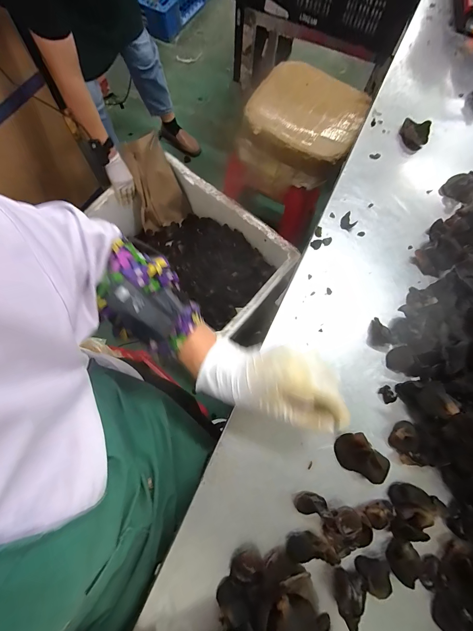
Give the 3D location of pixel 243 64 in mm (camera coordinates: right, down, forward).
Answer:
(27, -1003, 1146)

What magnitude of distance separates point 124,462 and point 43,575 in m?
0.110

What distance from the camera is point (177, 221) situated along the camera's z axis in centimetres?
123.5

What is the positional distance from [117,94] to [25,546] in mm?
2029

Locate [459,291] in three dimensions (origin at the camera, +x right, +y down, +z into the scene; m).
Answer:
(0.311, -0.033, 0.399)

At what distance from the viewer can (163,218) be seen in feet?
3.943

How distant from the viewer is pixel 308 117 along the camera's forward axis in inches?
32.24

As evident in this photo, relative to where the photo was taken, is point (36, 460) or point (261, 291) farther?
point (261, 291)

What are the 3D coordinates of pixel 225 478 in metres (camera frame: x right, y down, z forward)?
(-0.014, 0.192, 0.338)

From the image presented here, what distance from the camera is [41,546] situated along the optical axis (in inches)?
7.26

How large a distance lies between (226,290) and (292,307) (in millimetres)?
640

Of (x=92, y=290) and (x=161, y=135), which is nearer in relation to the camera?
(x=92, y=290)

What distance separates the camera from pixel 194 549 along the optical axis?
1.036 ft

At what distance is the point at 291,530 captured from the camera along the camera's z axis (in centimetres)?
32.8

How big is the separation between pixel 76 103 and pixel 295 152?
2.353ft

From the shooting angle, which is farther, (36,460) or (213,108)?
(213,108)

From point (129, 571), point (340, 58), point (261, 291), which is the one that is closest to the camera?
point (129, 571)

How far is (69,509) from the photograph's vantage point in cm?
20.6

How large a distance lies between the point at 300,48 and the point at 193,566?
7.876 ft

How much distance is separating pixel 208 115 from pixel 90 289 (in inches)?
74.17

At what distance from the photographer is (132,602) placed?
1.109 ft

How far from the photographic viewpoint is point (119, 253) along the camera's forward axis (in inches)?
12.25

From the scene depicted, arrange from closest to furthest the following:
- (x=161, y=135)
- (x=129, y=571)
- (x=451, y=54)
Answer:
(x=129, y=571)
(x=451, y=54)
(x=161, y=135)
